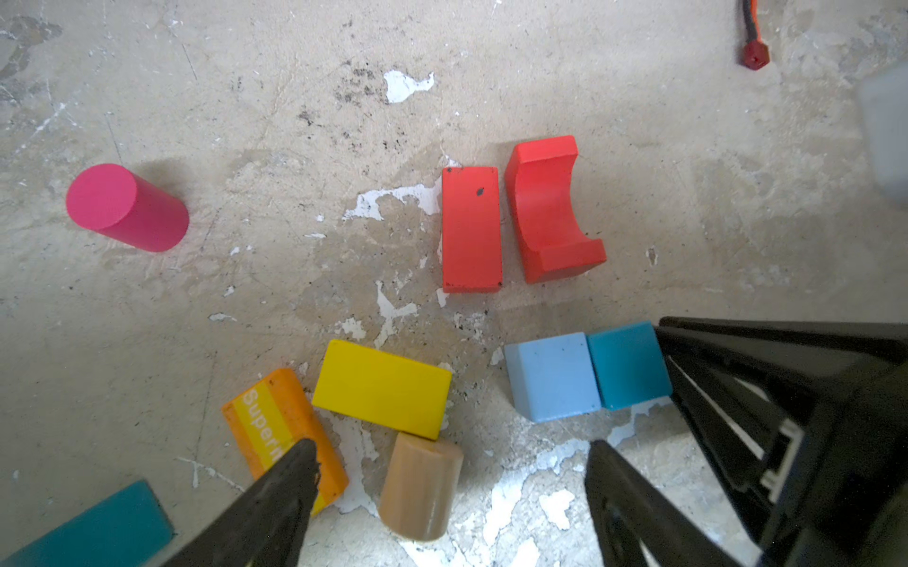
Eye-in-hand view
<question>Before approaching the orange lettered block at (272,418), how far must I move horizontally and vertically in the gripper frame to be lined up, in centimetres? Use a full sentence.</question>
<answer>To line the gripper up with the orange lettered block at (272,418) in its own frame, it should move 7.7 centimetres to the left and 2.5 centimetres down.</answer>
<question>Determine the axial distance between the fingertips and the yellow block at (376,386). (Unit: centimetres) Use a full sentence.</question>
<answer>The yellow block at (376,386) lies ahead of the gripper tips, along the gripper axis, by 4.7 centimetres.</answer>
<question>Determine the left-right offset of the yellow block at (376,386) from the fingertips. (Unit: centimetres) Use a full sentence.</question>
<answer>Lining my fingers up with the yellow block at (376,386) takes a sideways move of 3.2 centimetres to the left.</answer>
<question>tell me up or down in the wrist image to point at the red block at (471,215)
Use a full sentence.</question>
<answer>In the camera picture, the vertical way to aim at the red block at (471,215) is up.</answer>
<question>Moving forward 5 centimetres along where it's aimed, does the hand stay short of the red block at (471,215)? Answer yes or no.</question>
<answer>Yes</answer>
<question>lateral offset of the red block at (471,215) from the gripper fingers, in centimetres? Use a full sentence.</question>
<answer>Laterally, the red block at (471,215) lies away from the gripper tips by 1.2 centimetres to the right.</answer>
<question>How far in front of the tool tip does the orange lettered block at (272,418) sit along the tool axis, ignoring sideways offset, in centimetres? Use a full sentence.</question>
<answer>Measured along the approach axis, the fingertips are short of the orange lettered block at (272,418) by 3.8 centimetres.</answer>
